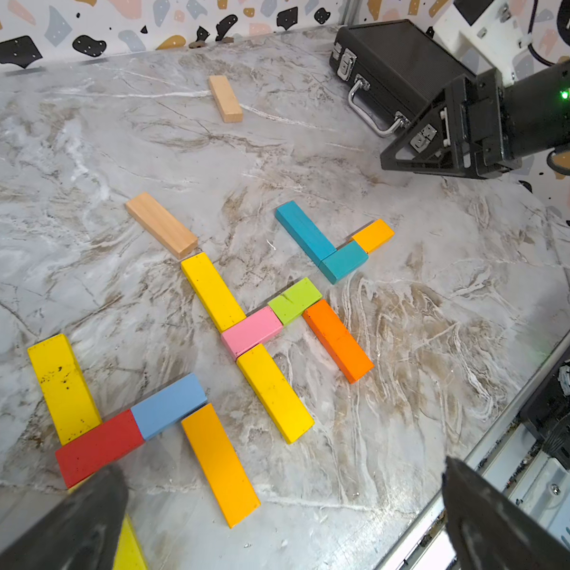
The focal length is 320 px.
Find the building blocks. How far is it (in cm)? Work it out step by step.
Location: (251, 330)
Edge pixels: (228, 347), (276, 317)
Span in the image = √((276 - 228)² + (347 - 317)²) = 57 px
Real span ≈ 5.8 cm
Distance = focal length · real span / span in the image = 320 · 5.8 / 57 = 32.6 cm
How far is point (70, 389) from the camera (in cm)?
27.3
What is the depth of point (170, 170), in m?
0.423
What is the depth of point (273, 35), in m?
0.634
